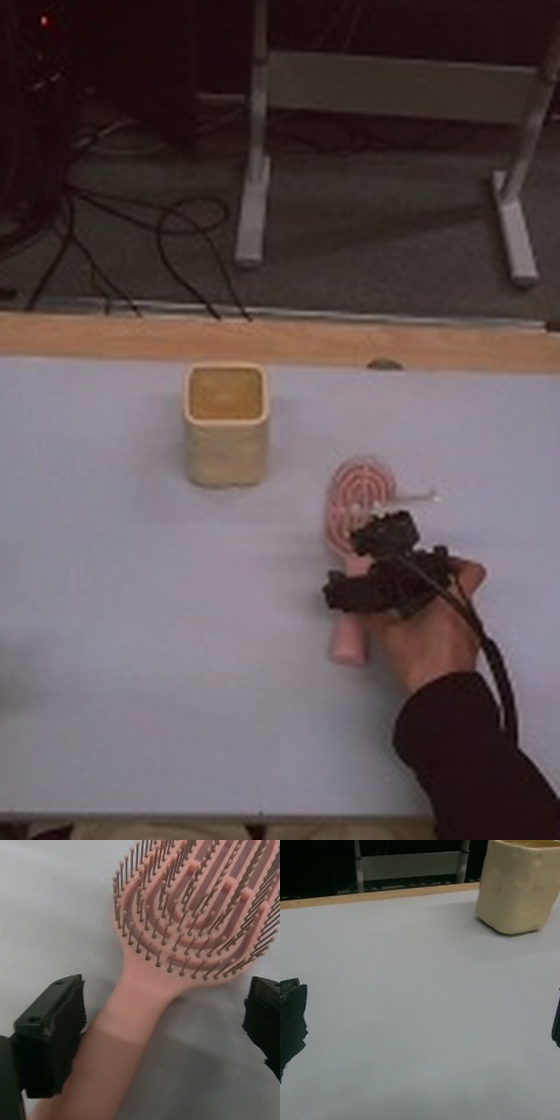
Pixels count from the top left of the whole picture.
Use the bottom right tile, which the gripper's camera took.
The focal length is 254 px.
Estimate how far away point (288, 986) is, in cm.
8.2
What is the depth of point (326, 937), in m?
0.34
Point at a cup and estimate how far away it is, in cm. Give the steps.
Location: (523, 884)
Endpoints: (481, 876), (557, 893)
Apparent size = sqrt((557 - 481)^2 + (893 - 876)^2) = 78 px
True size ≈ 9.8 cm
Distance = focal length * true size / apparent size = 254 * 9.8 / 78 = 31.9 cm
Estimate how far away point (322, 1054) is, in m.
0.19
